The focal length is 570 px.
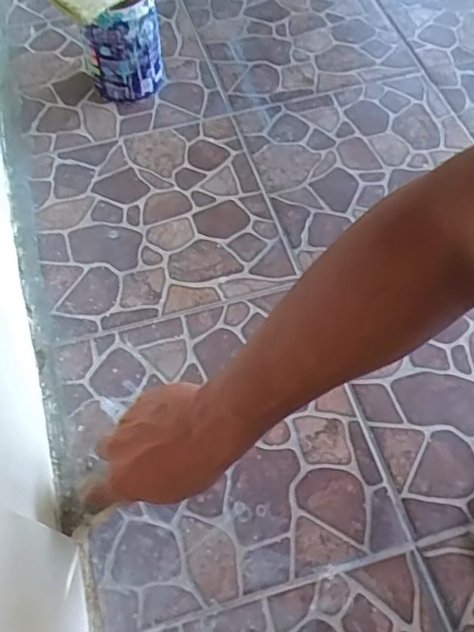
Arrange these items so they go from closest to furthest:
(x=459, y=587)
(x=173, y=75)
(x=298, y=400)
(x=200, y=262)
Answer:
(x=298, y=400), (x=459, y=587), (x=200, y=262), (x=173, y=75)

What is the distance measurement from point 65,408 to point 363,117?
1.798 ft

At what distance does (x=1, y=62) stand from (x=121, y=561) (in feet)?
2.422

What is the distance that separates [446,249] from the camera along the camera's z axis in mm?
301

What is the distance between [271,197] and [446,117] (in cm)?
28.0

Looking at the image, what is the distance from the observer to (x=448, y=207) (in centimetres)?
29.4

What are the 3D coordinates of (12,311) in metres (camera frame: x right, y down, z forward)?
(-0.251, -0.005, 0.628)

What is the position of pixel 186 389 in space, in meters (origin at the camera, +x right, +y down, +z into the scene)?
(-0.042, 0.061, 0.465)

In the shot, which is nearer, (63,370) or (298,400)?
(298,400)

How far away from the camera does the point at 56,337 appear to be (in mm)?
624

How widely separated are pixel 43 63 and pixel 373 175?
0.517 m

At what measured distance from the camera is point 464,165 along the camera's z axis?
12.07 inches

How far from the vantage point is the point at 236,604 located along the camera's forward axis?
19.68 inches

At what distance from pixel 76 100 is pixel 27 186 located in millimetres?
168

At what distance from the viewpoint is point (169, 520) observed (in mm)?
533

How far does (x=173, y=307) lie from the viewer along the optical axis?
644 mm

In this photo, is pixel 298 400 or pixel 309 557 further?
pixel 309 557

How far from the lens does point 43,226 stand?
0.696m

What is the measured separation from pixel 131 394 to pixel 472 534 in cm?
35.3

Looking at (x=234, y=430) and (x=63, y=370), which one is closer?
(x=234, y=430)

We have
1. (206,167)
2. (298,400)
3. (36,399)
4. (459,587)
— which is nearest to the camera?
(298,400)

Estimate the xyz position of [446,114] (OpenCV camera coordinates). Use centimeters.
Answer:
(29.0, -27.9, 78.9)

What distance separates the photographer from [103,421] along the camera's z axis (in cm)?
57.6
